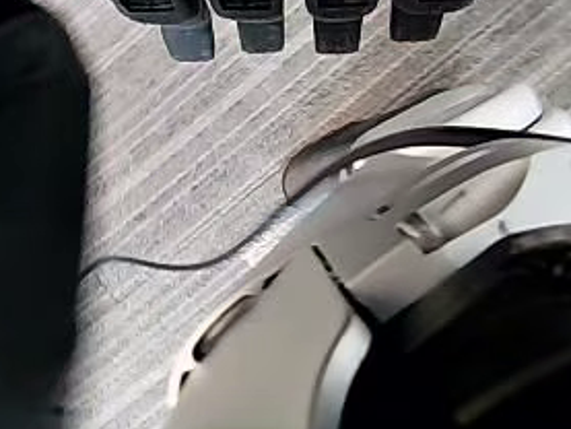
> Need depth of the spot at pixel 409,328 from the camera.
That's 0.081 m.
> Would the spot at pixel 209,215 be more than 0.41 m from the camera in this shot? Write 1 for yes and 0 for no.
1
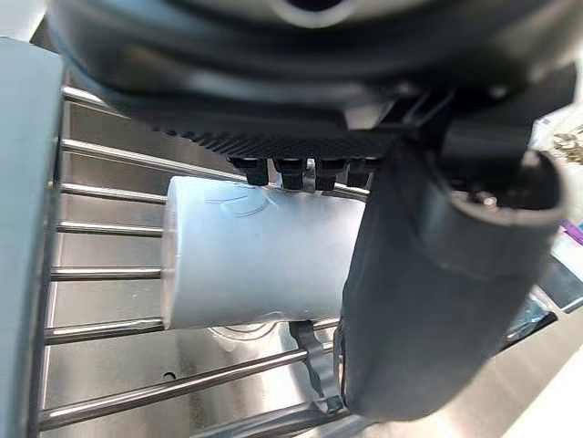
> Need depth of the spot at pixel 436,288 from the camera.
That's 0.049 m.
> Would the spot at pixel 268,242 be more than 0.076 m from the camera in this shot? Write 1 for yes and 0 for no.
1
